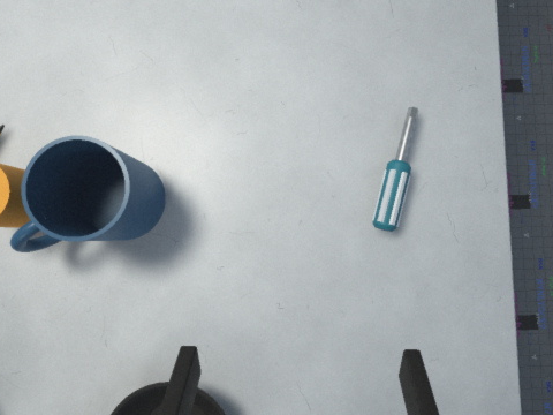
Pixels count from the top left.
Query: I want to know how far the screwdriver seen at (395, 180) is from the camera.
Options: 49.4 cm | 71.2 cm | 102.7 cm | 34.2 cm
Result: 34.2 cm
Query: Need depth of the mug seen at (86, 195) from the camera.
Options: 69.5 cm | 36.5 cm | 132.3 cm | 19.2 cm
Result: 36.5 cm
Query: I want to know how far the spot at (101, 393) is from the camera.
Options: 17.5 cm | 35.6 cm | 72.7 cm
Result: 35.6 cm
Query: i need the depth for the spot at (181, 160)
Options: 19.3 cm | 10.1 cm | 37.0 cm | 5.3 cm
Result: 37.0 cm
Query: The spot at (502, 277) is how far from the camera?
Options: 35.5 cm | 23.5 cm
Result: 35.5 cm
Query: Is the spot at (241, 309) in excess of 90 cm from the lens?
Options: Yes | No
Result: No
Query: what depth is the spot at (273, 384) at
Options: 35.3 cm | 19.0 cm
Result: 35.3 cm
